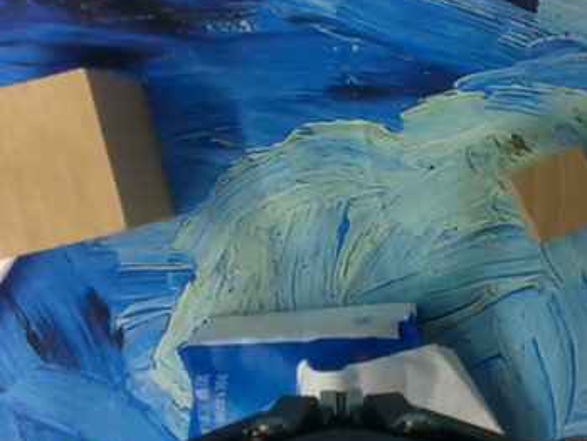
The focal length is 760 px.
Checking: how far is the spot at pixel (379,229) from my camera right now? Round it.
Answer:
0.33 metres
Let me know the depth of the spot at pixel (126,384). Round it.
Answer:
0.34 metres
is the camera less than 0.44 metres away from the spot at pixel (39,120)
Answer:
yes
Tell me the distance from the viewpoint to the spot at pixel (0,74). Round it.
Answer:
0.34 metres
